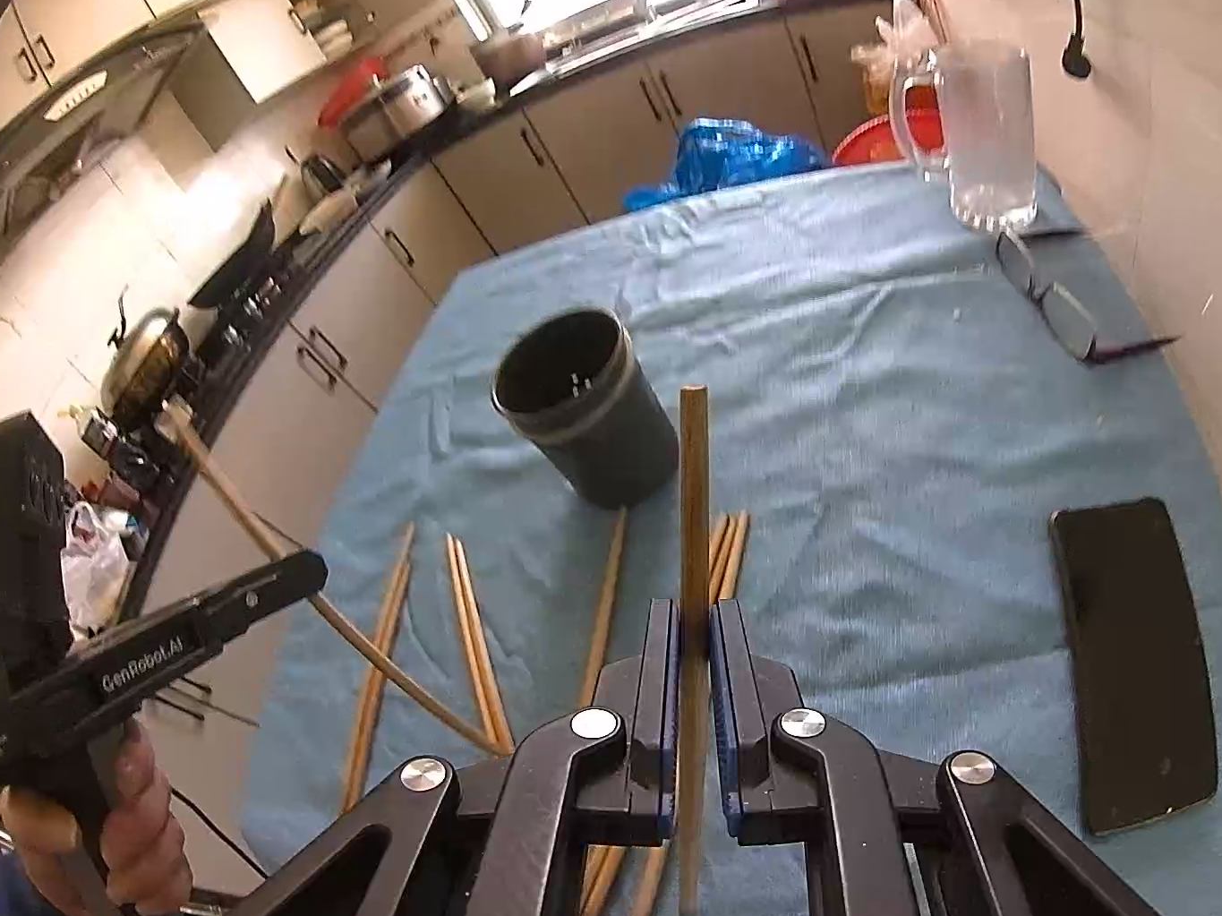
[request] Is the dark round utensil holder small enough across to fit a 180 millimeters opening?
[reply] Yes.
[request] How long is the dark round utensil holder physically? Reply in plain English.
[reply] The true length of the dark round utensil holder, not its pixel size, is 123 millimeters.
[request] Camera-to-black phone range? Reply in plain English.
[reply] The camera is separated from the black phone by 178 millimeters.
